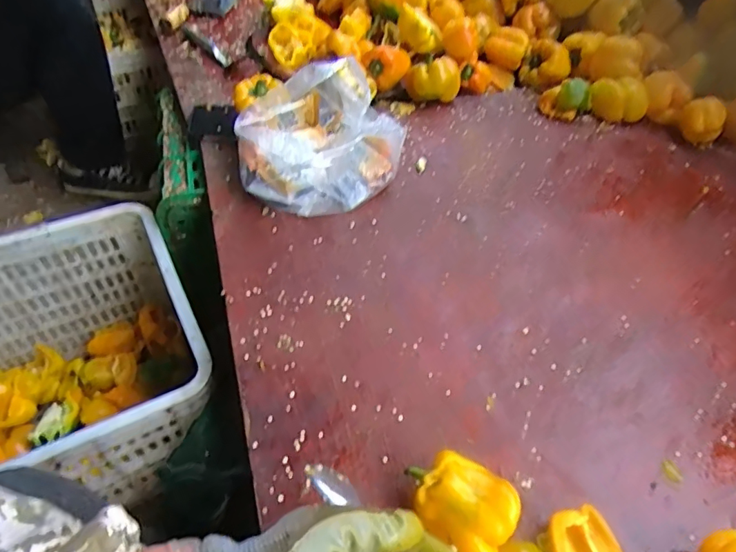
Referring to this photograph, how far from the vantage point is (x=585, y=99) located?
85.6cm

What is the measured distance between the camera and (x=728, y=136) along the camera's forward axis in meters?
0.839

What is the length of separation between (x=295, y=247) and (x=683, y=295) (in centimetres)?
48.8

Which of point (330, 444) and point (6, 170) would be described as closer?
point (330, 444)

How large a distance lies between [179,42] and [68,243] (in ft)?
2.201

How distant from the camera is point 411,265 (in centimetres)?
61.9

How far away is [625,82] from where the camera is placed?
854 millimetres

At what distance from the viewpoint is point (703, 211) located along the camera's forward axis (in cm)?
70.7

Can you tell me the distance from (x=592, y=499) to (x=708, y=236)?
1.441ft

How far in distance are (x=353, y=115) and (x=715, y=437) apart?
0.601 meters

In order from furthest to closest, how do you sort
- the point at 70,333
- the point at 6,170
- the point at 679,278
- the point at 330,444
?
the point at 6,170 > the point at 70,333 > the point at 679,278 > the point at 330,444

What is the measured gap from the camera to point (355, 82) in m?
0.771

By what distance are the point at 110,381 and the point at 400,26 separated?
34.99 inches

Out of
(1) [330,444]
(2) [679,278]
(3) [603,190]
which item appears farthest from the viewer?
(3) [603,190]

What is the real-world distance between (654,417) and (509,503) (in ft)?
0.709

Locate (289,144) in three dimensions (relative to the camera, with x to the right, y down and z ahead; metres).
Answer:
(-0.109, -0.184, 0.679)

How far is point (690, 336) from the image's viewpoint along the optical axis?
55.8 cm

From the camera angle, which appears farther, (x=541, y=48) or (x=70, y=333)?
(x=541, y=48)

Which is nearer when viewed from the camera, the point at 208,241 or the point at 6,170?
the point at 208,241

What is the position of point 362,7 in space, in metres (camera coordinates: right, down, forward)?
(-0.013, -0.573, 1.039)

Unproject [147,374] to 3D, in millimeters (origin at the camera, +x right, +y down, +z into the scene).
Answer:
(-381, 170, 839)

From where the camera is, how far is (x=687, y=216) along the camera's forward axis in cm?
70.1

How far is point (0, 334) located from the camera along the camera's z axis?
788mm
